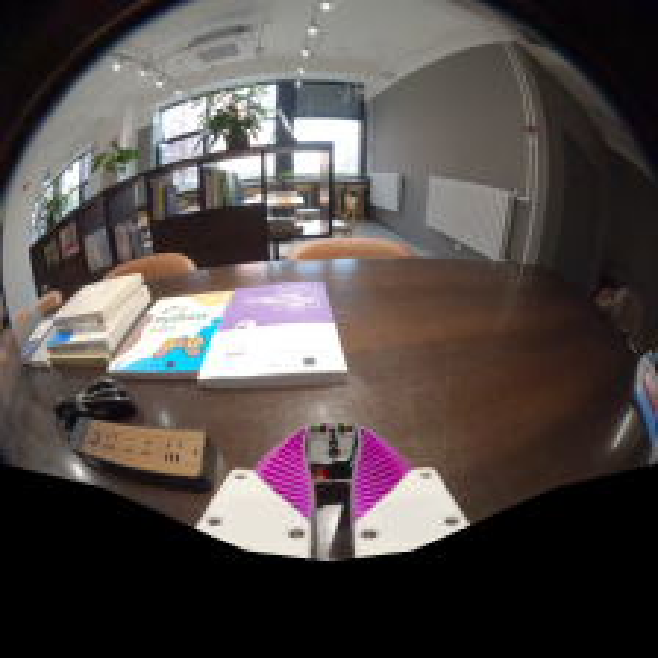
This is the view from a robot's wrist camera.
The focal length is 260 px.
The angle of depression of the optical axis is 34 degrees.
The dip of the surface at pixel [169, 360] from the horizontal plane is 1 degree.
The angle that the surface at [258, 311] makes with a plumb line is 89 degrees.
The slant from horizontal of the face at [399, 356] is 0 degrees.
